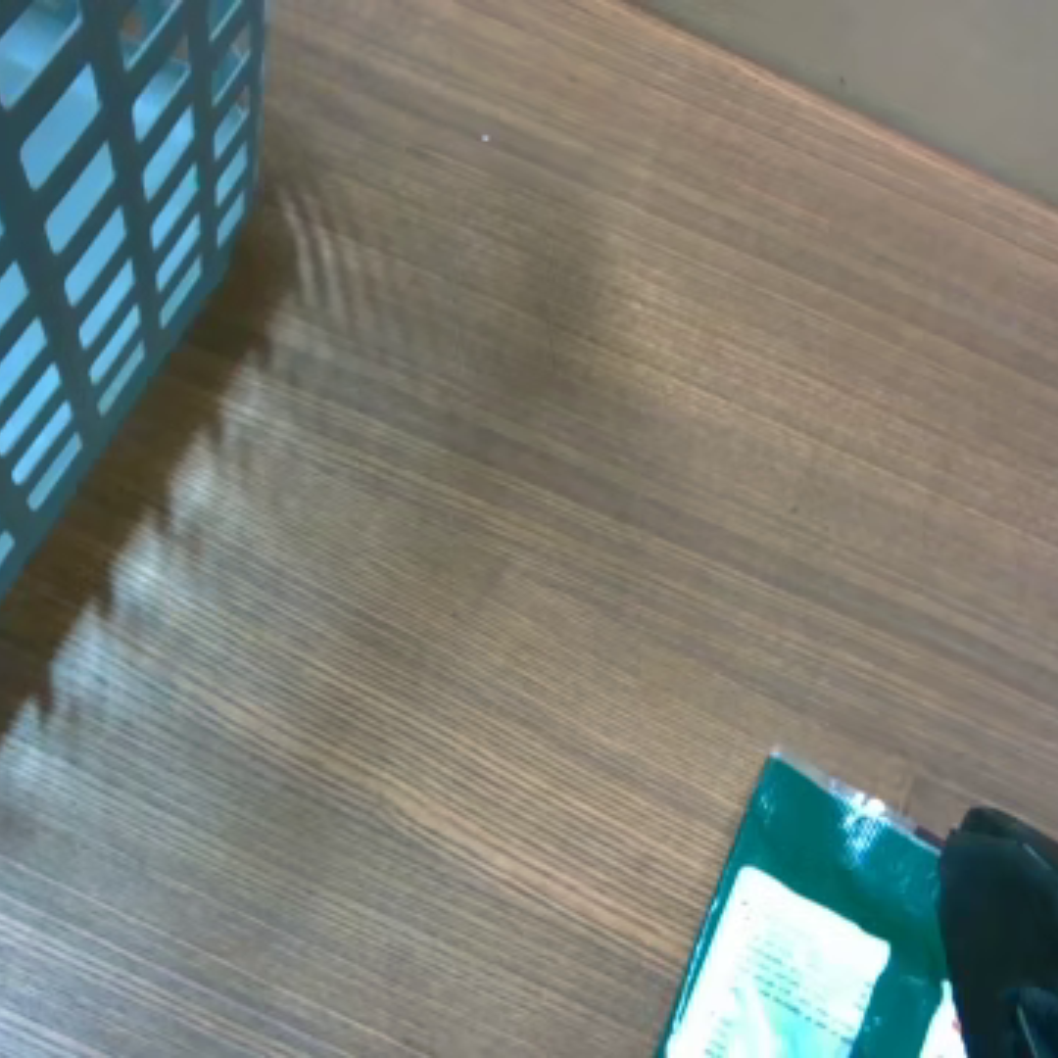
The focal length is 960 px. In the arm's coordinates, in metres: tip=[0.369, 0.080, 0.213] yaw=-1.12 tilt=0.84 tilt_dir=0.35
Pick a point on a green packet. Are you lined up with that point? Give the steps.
Green packet: at (815, 980)
Spot straight below the gripper: (373, 893)
Error right in the image ≈ 0.140 m
Error up in the image ≈ -0.025 m
Image right, in the arm's axes = (cos(yaw), sin(yaw)) = (cos(-1.12), sin(-1.12)) = (0.436, -0.900)
Image up, in the arm's axes = (-sin(yaw), cos(yaw)) = (0.900, 0.436)
Move = error right * image right + error up * image up = 0.140 * (0.436, -0.900) + (-0.025) * (0.900, 0.436) = (0.039, -0.137) m
Target = tip + move = (0.369, 0.080) + (0.039, -0.137) = (0.408, -0.057) m
Length of the move = sqrt(0.039^2 + (-0.137)^2) = 0.142 m
Lined up (within 0.02 m)? 0.142 >= 0.02, so no
